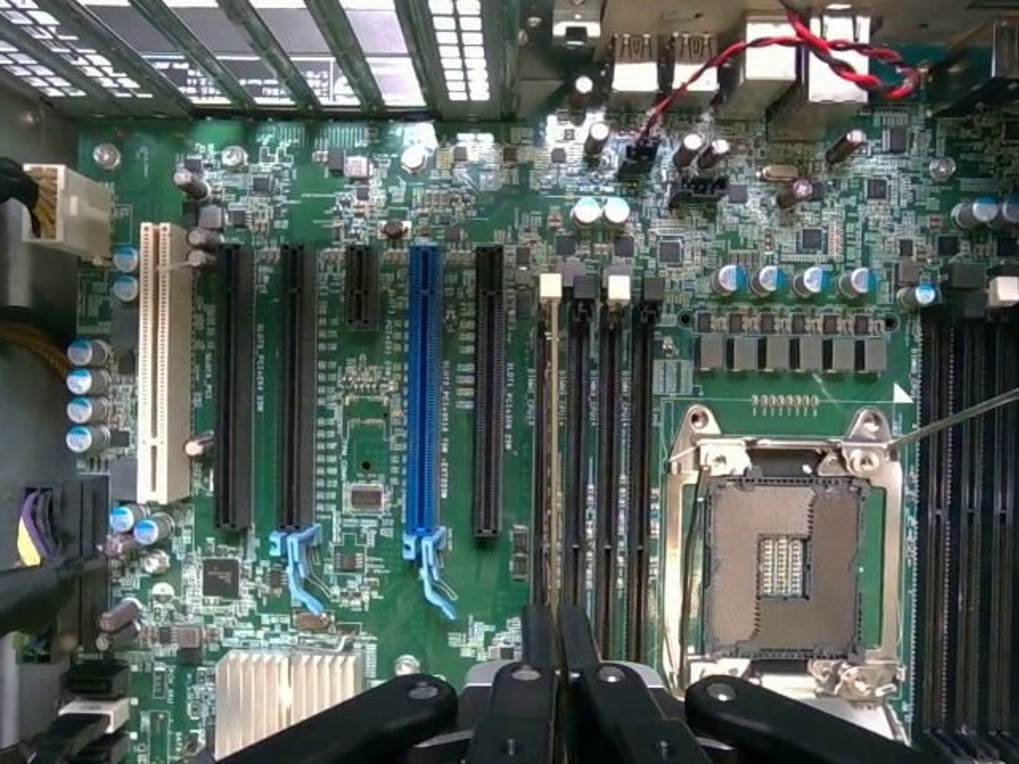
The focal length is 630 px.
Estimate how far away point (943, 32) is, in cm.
18.3
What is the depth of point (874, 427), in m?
0.203
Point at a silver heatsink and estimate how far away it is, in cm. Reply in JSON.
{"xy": [266, 691], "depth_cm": 19.8}
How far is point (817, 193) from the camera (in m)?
0.202
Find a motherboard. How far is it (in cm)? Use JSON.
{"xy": [419, 381], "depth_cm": 19.8}
